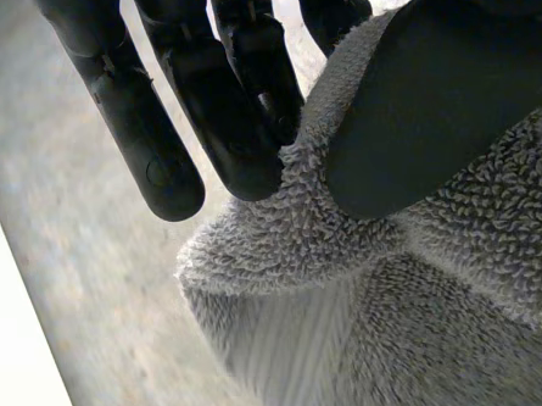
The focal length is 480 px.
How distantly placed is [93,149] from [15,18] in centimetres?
49.0

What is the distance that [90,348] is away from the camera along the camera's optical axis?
71.0 centimetres

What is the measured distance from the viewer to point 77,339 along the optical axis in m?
0.724

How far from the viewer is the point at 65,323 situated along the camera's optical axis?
0.745 m

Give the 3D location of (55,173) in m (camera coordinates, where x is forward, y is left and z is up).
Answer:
(0.884, 0.382, 0.052)

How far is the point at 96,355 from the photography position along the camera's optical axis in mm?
701

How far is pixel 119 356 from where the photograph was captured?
27.05 inches

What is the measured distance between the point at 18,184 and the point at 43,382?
1.248ft

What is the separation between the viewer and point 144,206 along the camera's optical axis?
78.2 cm

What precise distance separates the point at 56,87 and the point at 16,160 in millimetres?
166

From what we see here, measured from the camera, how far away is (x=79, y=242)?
79.9 centimetres

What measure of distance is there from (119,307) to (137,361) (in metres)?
0.087

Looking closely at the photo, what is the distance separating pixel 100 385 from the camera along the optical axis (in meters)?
0.680

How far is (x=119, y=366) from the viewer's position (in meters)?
0.681

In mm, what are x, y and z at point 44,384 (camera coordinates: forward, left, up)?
(690, 315, -254)

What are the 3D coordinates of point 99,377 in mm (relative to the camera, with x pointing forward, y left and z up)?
(686, 239, -244)
